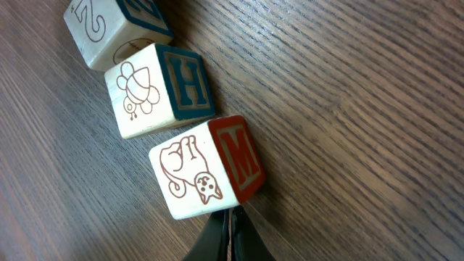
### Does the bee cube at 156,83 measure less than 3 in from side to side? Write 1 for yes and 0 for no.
1

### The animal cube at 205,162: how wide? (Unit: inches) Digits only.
1.6

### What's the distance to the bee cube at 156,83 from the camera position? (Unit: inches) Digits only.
3.3

